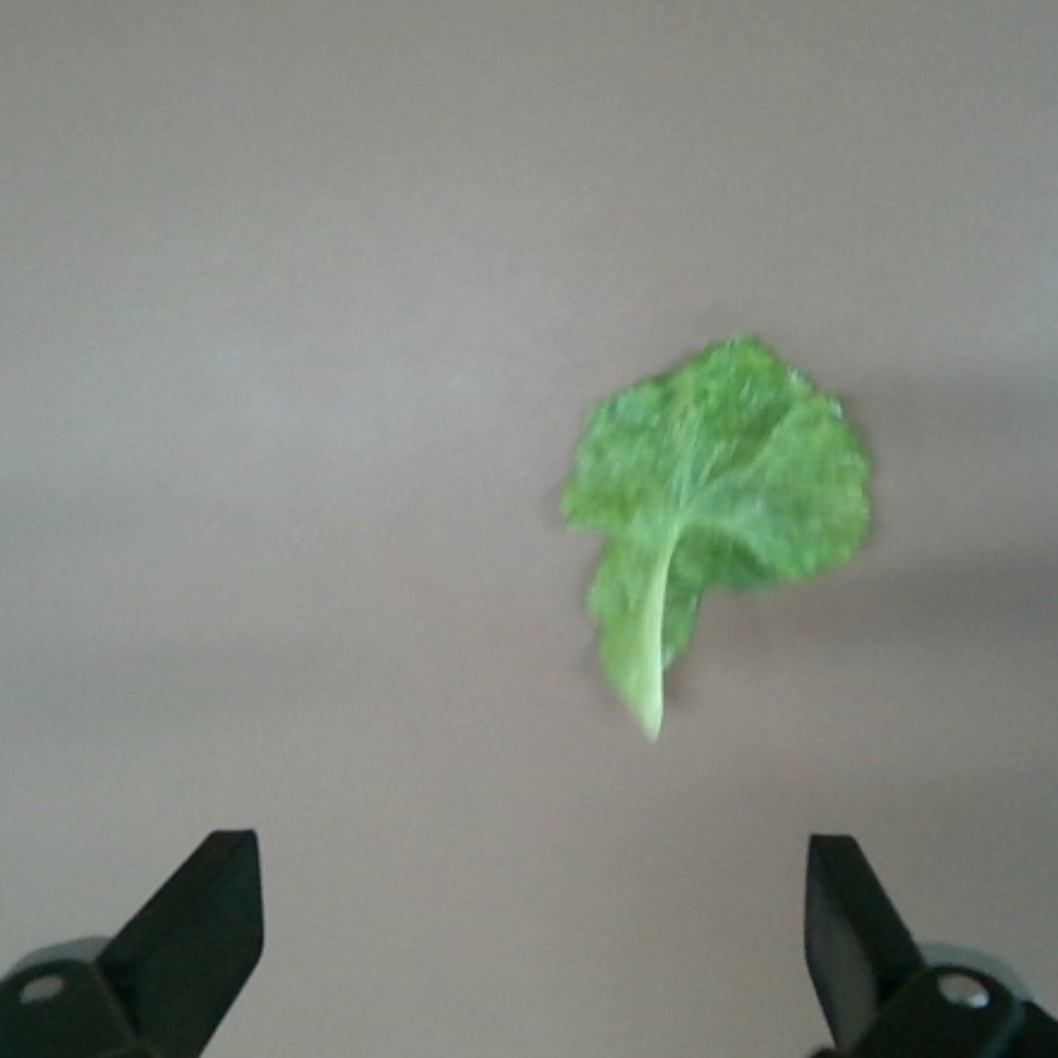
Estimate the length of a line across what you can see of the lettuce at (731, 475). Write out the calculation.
Real size ≈ 14.1 cm
Endpoints: (588, 609), (821, 392)
Size in pixels = √((821 − 588)² + (609 − 392)²) = 318 px
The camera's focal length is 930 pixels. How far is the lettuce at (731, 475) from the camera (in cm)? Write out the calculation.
Distance = focal length × real size ÷ size in pixels = 930 × 14.1 ÷ 318 = 41.2 cm
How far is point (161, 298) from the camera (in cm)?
43.1
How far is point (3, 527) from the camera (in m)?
0.455
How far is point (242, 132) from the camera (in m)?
0.416
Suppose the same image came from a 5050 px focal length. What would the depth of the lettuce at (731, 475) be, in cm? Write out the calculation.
Distance = focal length × real size ÷ size in pixels = 5050 × 14.1 ÷ 318 = 223.9 cm
